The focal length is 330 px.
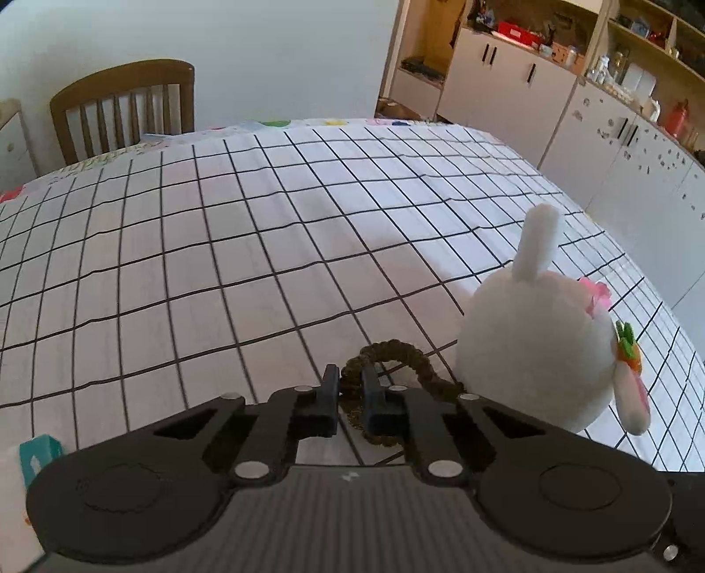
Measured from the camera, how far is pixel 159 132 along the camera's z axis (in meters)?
0.76

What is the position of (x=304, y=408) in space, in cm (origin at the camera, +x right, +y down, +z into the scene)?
(-1.3, 3.3, 9.0)

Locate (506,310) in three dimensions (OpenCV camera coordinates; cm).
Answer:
(8.0, 0.9, 15.5)

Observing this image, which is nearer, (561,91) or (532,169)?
(532,169)

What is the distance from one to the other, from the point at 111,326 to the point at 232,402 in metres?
0.15

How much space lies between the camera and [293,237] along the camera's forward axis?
0.26 metres

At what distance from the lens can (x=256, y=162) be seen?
0.32m

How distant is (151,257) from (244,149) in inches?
7.15

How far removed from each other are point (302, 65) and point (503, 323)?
1.13 m

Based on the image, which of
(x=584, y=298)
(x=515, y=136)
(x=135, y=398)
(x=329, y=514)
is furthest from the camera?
(x=515, y=136)

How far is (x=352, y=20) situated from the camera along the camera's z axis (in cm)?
85.2

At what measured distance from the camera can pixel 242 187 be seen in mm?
289

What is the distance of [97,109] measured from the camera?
0.62 meters

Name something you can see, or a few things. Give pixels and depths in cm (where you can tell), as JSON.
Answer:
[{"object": "white plush rabbit", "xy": [542, 348], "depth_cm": 13.5}, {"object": "brown hair scrunchie", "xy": [399, 353], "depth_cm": 18.3}, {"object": "wooden chair", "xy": [132, 79], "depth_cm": 59.1}, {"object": "teal-printed card", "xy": [35, 450]}, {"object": "black-and-white checked tablecloth", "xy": [220, 247], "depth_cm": 23.7}]

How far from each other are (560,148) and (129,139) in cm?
215.5

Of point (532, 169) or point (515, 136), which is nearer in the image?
point (532, 169)

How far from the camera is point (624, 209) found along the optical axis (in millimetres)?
1341

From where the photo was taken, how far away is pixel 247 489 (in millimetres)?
53
